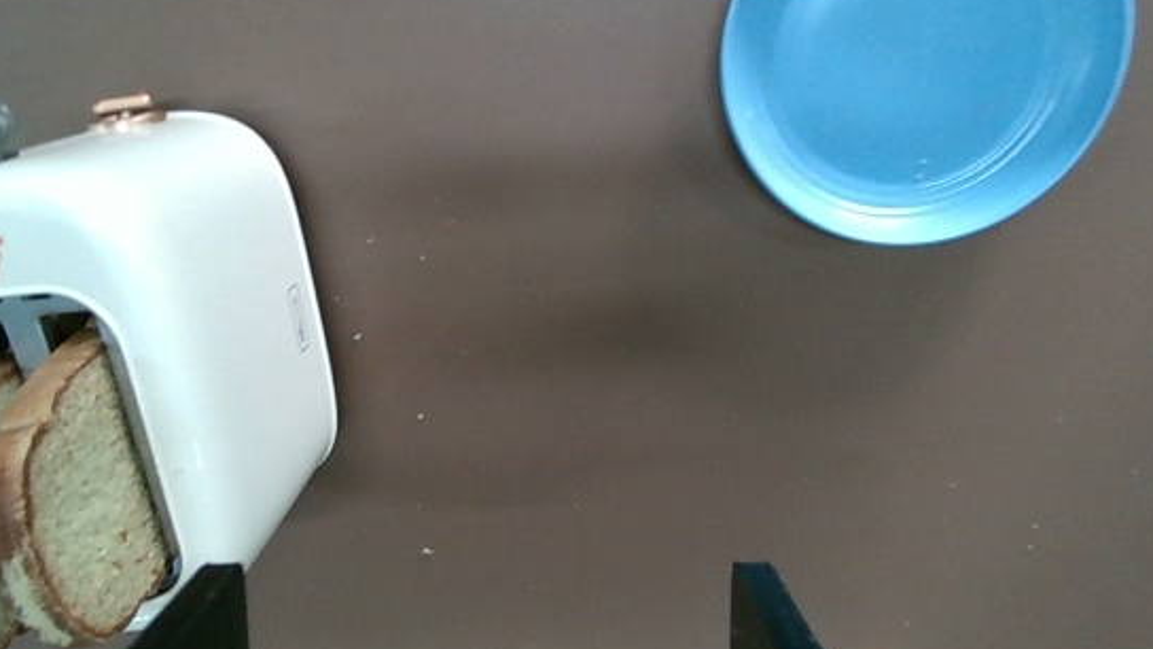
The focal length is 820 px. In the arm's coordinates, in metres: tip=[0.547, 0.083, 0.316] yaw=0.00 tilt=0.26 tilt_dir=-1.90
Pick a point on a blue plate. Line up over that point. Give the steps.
Blue plate: at (929, 24)
Going straight down, the gripper lands at: (571, 190)
Offset right in the picture: about 0.186 m
Offset up in the picture: about 0.089 m
Picture right, in the arm's axes = (cos(yaw), sin(yaw)) = (cos(0.00), sin(0.00)) = (1.000, 0.000)
Picture up, in the arm's axes = (-sin(yaw), cos(yaw)) = (0.000, 1.000)
Move = offset right * picture right + offset up * picture up = 0.186 * (1.000, 0.000) + 0.089 * (0.000, 1.000) = (0.186, 0.089) m
Target = tip + move = (0.547, 0.083) + (0.186, 0.089) = (0.733, 0.172) m
Length of the move = sqrt(0.186^2 + 0.089^2) = 0.206 m
Lined up before the move (within 0.02 m)? 0.206 >= 0.02, so no
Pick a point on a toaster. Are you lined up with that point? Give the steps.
Toaster: at (151, 225)
Going straight down, the gripper lands at: (571, 190)
Offset right in the picture: about -0.168 m
Offset up in the picture: about 0.020 m (measured parallel to the ground, though from here the point appears below the landing spot)
Picture right, in the arm's axes = (cos(yaw), sin(yaw)) = (cos(0.00), sin(0.00)) = (1.000, 0.000)
Picture up, in the arm's axes = (-sin(yaw), cos(yaw)) = (0.000, 1.000)
Move = offset right * picture right + offset up * picture up = -0.168 * (1.000, 0.000) + 0.020 * (0.000, 1.000) = (-0.168, 0.020) m
Target = tip + move = (0.547, 0.083) + (-0.168, 0.020) = (0.379, 0.103) m
Length of the move = sqrt((-0.168)^2 + 0.020^2) = 0.169 m
Lined up (within 0.02 m)? 0.169 >= 0.02, so no
